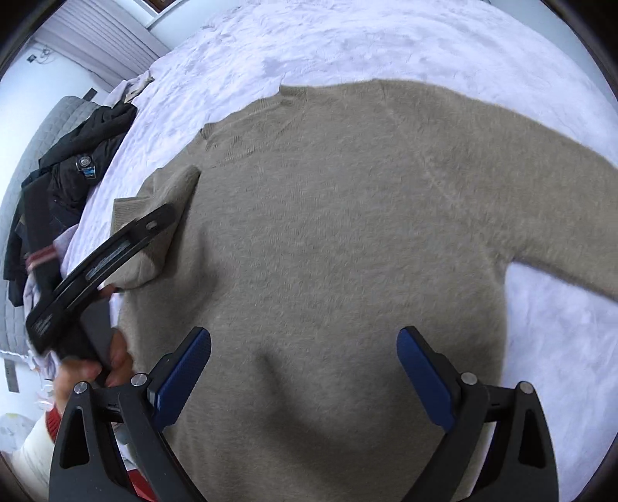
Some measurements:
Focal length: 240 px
The z-distance from the camera to point (407,279) is 135 mm.
Measured from the camera, point (288,104) is 220 mm away.
The nearer to the camera, of point (230,151) and point (365,256), is point (365,256).
From the look of it, point (355,298) is 145 mm from the camera.
